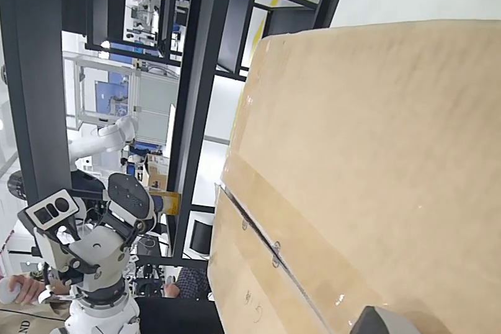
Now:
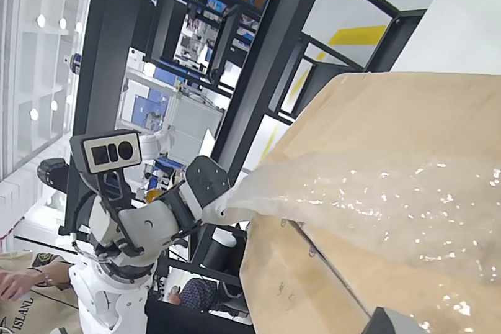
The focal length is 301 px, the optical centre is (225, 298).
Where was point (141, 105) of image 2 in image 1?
[102, 91]
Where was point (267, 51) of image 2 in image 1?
[205, 15]
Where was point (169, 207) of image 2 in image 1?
[110, 227]
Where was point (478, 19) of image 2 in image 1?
out of view
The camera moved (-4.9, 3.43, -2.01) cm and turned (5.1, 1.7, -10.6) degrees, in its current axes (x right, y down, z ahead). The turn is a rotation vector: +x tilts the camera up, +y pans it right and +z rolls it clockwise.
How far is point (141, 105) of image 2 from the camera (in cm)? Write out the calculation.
Match in image 1: (102, 91)
Lens distortion: too large to triangulate
Depth ≈ 302.5 cm
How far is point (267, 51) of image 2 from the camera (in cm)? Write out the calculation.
Match in image 1: (205, 15)
Lens distortion: too large to triangulate
Depth ≈ 61.2 cm
